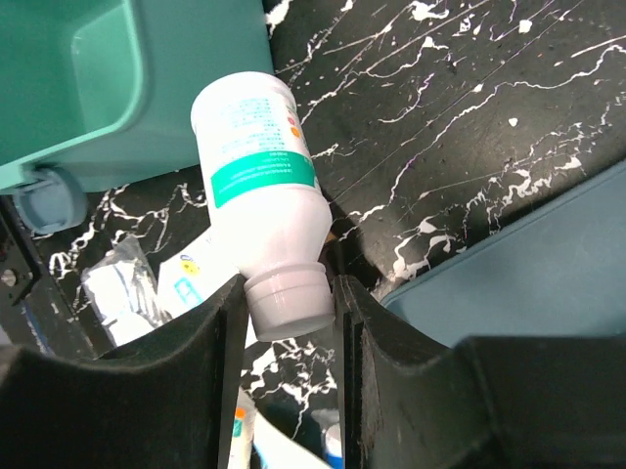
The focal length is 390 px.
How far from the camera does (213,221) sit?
0.455 ft

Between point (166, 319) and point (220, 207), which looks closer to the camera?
point (220, 207)

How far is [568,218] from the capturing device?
200 millimetres

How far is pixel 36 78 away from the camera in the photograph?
1.043 ft

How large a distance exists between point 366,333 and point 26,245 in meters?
0.47

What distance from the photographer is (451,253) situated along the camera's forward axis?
0.750ft

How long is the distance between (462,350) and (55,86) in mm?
403

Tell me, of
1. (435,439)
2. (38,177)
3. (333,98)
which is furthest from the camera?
(333,98)

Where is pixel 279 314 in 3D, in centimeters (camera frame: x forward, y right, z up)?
(12.1, -1.1, -2.4)

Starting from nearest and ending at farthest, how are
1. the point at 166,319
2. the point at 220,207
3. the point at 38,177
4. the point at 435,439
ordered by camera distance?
the point at 435,439
the point at 220,207
the point at 38,177
the point at 166,319

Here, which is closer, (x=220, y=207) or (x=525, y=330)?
(x=220, y=207)

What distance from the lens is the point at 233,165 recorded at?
0.14 m

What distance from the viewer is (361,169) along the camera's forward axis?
9.69 inches

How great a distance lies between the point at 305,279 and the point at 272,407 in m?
0.21

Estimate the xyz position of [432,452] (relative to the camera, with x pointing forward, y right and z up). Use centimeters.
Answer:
(4.9, 1.5, -2.7)

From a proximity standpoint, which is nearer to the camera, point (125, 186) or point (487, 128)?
point (487, 128)

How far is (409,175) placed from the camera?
0.23 metres

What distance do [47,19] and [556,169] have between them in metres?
0.40

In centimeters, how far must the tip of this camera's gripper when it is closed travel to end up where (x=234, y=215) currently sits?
3.6

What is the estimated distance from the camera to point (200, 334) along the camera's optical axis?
8.4 centimetres

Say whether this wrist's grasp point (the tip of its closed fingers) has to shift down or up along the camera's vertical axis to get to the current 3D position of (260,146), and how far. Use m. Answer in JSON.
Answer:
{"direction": "up", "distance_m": 0.049}

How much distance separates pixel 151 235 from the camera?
33.3 cm

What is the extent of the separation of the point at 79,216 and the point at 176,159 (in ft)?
0.23

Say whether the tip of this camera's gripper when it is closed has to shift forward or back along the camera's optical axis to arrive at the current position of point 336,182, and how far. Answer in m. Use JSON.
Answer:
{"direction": "forward", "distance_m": 0.105}

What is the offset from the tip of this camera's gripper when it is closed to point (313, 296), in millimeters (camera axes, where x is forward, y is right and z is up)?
(-25, 8, -2)

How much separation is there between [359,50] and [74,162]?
17.8 centimetres

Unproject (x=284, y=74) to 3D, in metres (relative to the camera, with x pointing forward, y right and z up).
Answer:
(0.261, -0.020, 0.111)
